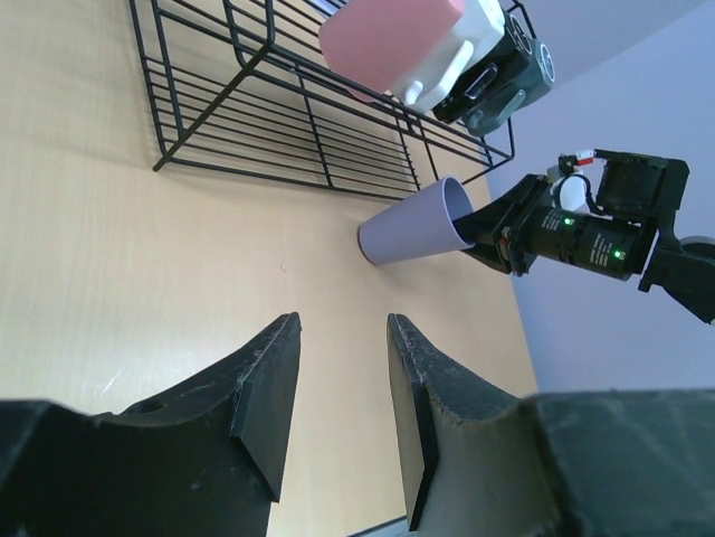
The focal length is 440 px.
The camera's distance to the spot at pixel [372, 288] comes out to 548 millimeters.
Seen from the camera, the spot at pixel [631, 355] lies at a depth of 764 millimeters.
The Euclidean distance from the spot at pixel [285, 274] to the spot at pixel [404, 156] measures 369 millimeters.
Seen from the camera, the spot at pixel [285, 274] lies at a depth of 447 millimeters.
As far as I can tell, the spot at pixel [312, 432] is 410 millimeters from the camera.
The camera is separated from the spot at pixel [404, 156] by 721 millimeters.
